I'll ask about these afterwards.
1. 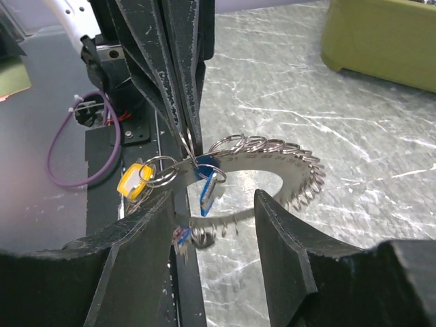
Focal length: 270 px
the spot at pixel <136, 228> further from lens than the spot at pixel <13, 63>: No
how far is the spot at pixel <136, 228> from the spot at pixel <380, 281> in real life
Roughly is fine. 7 centimeters
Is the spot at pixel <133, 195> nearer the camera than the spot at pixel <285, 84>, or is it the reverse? The spot at pixel <133, 195>
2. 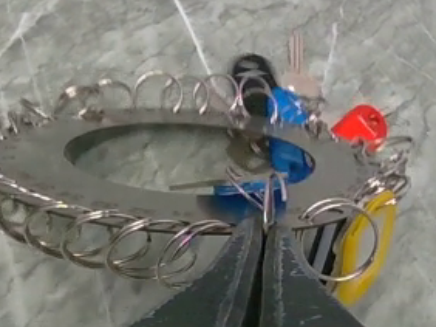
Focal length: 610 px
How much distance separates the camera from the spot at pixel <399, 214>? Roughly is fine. 27 centimeters
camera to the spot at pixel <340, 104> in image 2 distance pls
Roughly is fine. 30 centimeters
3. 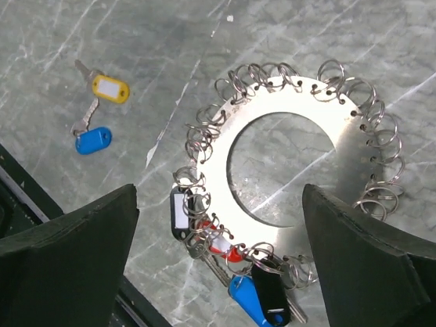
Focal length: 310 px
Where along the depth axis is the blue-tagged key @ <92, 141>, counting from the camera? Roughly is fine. 32 centimeters
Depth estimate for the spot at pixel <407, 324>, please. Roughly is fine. 7 centimeters
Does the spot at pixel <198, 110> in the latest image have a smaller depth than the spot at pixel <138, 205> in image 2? No
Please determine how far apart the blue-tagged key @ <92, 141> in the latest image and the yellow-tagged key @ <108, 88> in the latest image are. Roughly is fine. 6 centimeters
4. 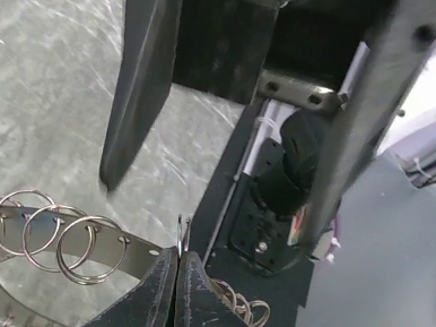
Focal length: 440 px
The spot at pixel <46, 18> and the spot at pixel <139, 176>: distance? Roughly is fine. 23 centimeters
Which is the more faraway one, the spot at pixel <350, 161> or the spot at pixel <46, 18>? The spot at pixel <46, 18>
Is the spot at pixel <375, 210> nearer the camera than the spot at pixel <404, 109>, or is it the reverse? The spot at pixel <404, 109>
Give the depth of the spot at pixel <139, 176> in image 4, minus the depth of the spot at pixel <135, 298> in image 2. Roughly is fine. 25 centimeters
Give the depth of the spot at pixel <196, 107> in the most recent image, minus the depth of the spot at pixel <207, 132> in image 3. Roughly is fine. 33 centimeters
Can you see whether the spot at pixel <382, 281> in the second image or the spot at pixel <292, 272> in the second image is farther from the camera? The spot at pixel <382, 281> in the second image
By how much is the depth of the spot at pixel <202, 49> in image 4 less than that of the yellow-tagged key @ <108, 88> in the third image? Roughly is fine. 12 centimeters
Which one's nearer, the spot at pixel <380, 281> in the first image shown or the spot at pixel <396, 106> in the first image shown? The spot at pixel <380, 281> in the first image shown
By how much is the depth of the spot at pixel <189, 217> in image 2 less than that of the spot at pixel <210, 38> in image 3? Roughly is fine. 11 centimeters
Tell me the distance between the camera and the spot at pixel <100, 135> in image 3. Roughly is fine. 32 centimeters
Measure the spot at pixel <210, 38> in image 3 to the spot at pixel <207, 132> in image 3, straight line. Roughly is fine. 8 centimeters
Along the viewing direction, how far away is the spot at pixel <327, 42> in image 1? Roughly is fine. 53 centimeters
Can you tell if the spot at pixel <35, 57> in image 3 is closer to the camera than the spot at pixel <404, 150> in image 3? No
